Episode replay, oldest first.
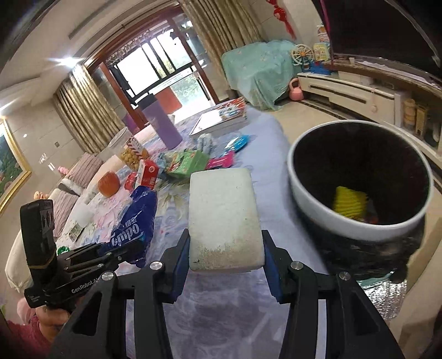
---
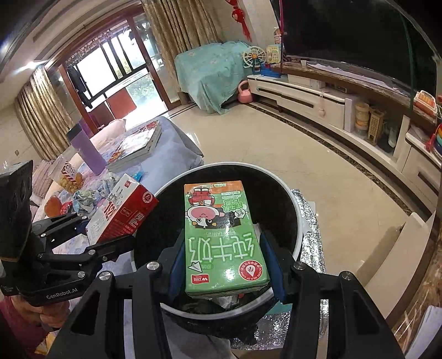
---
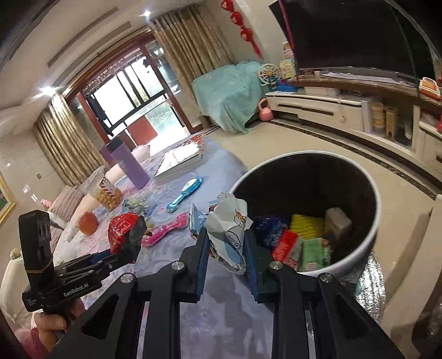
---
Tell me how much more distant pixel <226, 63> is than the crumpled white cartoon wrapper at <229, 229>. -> 192.9 centimetres
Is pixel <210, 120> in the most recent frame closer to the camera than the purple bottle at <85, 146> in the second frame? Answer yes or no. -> no
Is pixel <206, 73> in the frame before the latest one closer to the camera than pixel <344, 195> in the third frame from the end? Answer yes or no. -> no
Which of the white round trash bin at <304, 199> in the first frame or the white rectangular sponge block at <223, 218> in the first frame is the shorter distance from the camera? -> the white rectangular sponge block
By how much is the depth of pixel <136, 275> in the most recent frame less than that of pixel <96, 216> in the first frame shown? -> 21.5 centimetres
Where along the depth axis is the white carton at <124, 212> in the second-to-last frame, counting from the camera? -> 15.2 centimetres
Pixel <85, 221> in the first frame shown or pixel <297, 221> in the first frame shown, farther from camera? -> pixel <85, 221> in the first frame shown
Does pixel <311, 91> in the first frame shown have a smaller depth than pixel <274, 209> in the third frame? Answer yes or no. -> no
